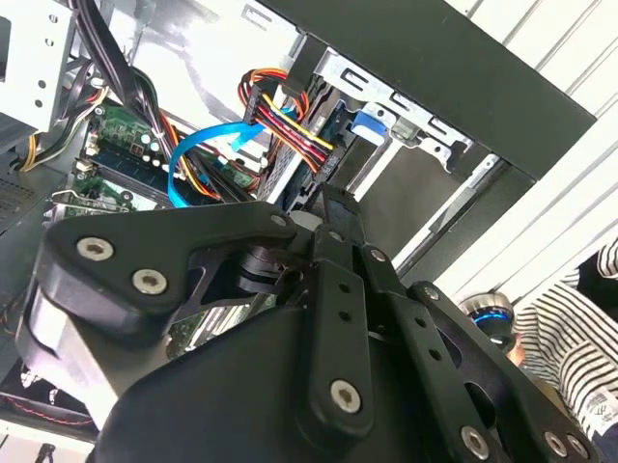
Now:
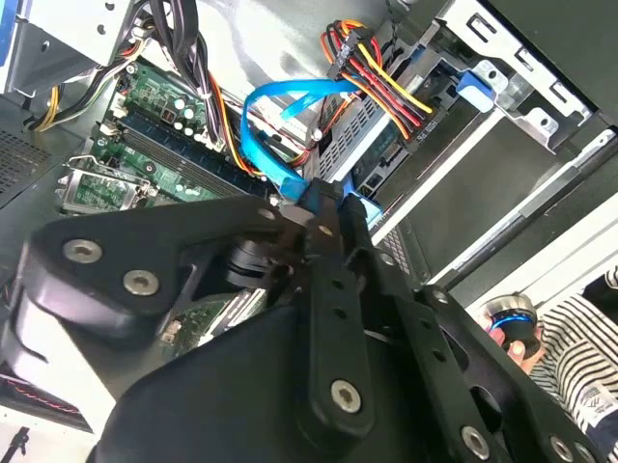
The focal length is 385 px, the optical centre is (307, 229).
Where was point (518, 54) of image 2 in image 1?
[392, 98]
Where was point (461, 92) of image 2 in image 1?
[354, 130]
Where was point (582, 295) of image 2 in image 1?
[577, 289]
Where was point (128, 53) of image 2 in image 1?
[93, 99]
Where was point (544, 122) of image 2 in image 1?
[437, 149]
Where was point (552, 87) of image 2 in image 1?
[430, 122]
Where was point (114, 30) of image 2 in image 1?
[49, 101]
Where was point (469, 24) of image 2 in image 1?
[343, 77]
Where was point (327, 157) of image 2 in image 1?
[268, 184]
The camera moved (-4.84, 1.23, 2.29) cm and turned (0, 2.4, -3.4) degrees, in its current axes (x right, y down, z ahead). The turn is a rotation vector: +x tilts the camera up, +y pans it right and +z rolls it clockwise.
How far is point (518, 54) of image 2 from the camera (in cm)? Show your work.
Same point in image 1: (392, 98)
Lens distortion: small
Corrected for the turn = (392, 98) rotated by (0, -2.4, 3.4) degrees = (383, 104)
Parallax in x = 383 - 518 = -135 px
Pixels from centre = 383 - 307 = 76 px
Depth = (focal length * move right - pixels from centre * move ahead) / parallax = (385 * (-4.84) - 76 * 2.29) / (-135) = (-1863.4 - 174.04) / (-135) = -2037.44 / (-135) = 15.1 cm
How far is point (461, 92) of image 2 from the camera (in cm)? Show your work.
Same point in image 1: (354, 130)
Lens distortion: small
Corrected for the turn = (354, 130) rotated by (0, -2.4, 3.4) degrees = (343, 133)
Parallax in x = 343 - 461 = -118 px
Pixels from centre = 343 - 307 = 36 px
Depth = (focal length * move right - pixels from centre * move ahead) / parallax = (385 * (-4.84) - 36 * 2.29) / (-118) = (-1863.4 - 82.44) / (-118) = -1945.84 / (-118) = 16.5 cm
